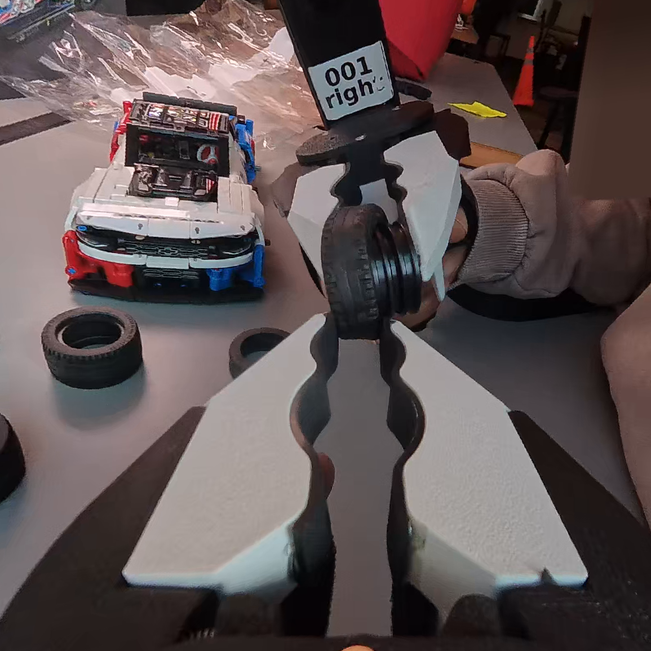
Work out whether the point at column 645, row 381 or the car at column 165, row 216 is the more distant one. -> The car at column 165, row 216, I'd say.
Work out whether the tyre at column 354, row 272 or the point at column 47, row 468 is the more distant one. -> The point at column 47, row 468, I'd say.
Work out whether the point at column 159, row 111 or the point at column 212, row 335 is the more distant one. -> The point at column 159, row 111, I'd say.
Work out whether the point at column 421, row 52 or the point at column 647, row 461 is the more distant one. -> The point at column 421, row 52, I'd say.
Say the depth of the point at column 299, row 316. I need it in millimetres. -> The depth is 314 millimeters.
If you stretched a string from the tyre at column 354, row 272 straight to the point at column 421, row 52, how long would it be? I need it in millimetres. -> 965 millimeters
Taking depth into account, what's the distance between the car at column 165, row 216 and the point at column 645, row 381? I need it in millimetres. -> The distance is about 300 millimeters.
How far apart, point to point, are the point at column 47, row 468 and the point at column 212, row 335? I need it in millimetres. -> Roughly 113 millimeters in a straight line.
